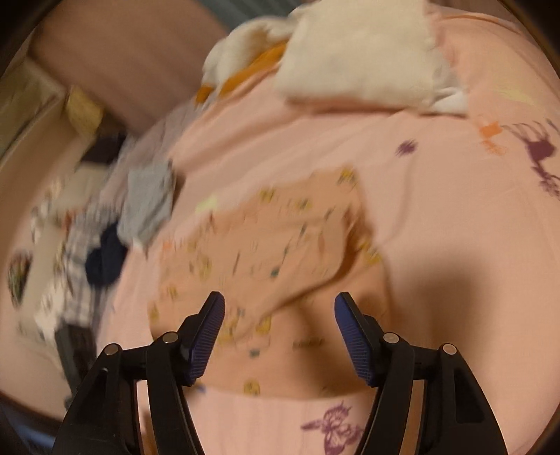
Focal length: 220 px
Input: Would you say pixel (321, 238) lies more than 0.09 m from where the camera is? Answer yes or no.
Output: yes
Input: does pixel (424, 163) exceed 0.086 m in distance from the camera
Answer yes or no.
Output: yes
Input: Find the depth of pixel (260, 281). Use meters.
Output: 0.243 m
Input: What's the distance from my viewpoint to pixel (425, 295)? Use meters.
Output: 0.138 m
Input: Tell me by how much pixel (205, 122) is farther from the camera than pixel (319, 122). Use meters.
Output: 0.143 m
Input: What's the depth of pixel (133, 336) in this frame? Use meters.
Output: 0.387 m
